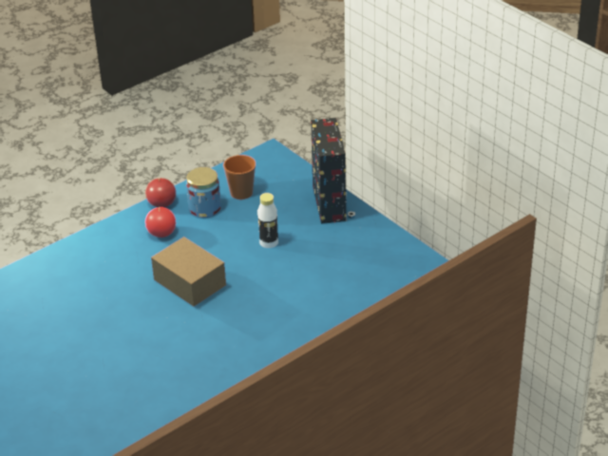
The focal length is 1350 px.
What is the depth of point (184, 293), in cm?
300.2
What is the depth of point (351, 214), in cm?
324.5
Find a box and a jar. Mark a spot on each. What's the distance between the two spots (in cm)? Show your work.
Box: pixel (329, 170), depth ~ 312.7 cm
Jar: pixel (203, 192), depth ~ 320.1 cm
Difference across the image ~ 29.9 cm
Depth difference = 320.1 - 312.7 = 7.4 cm
Total distance = sqrt(difference across the image**2 + depth difference**2) = sqrt(29.9**2 + 7.4**2) = 30.8 cm
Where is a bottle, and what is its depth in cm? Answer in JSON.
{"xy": [268, 221], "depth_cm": 311.0}
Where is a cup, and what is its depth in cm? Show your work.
Pixel: (240, 176)
Edges: (239, 155), (239, 199)
Apparent span = 199 - 155 = 44 px
Actual span ~ 10.8 cm
Depth = focal length * actual span / apparent span = 1350 * 10.8 / 44 = 331.4 cm
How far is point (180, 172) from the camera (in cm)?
498.4
